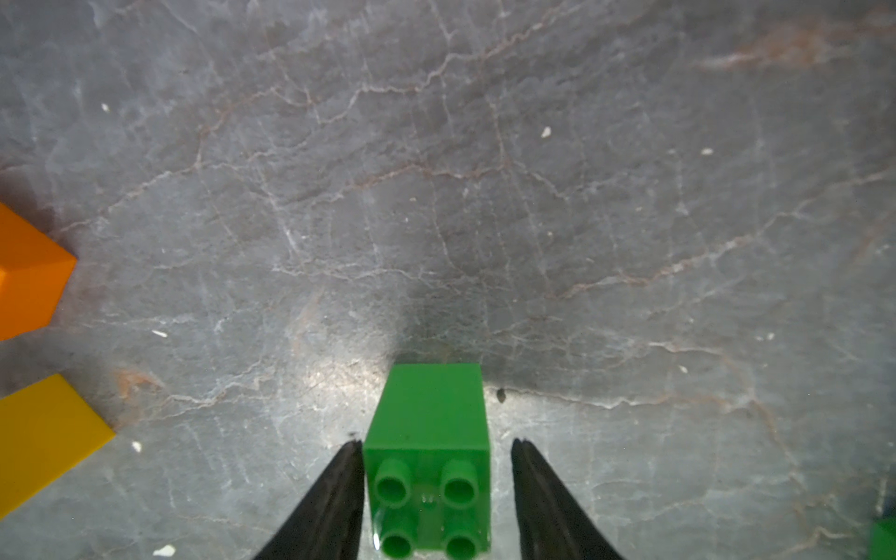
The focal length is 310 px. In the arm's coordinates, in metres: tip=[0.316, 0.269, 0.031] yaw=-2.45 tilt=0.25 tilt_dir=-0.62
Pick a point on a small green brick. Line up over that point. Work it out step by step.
Small green brick: at (430, 461)
Spot straight below the gripper: (441, 458)
Offset right in the picture ≈ -0.002 m
Offset up in the picture ≈ 0.013 m
Picture right, in the arm's axes = (cos(yaw), sin(yaw)) = (cos(-2.45), sin(-2.45)) = (-0.770, -0.638)
Picture up, in the arm's axes = (-sin(yaw), cos(yaw)) = (0.638, -0.770)
Move = offset right × picture right + offset up × picture up = -0.002 × (-0.770, -0.638) + 0.013 × (0.638, -0.770) = (0.010, -0.009) m
Target = tip + move = (0.316, 0.269) + (0.010, -0.009) = (0.326, 0.260) m
Distance to move = √(0.010² + (-0.009)²) = 0.013 m
Already lined up (within 0.02 m)? 0.013 < 0.02, so yes
